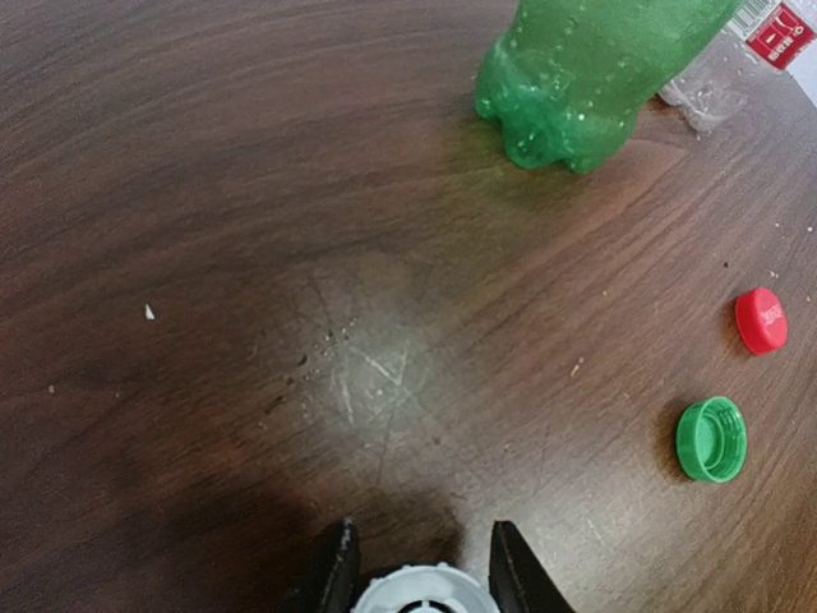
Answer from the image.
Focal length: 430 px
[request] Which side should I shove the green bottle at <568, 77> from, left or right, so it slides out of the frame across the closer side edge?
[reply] left
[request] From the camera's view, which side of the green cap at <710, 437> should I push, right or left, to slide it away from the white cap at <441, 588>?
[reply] left
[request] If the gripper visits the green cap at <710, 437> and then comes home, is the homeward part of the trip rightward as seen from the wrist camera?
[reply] no
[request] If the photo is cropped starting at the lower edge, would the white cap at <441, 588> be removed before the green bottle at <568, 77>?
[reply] yes
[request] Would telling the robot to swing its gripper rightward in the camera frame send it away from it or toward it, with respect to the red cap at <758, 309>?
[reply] toward it
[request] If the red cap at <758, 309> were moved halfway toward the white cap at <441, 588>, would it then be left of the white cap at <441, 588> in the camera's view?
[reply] no
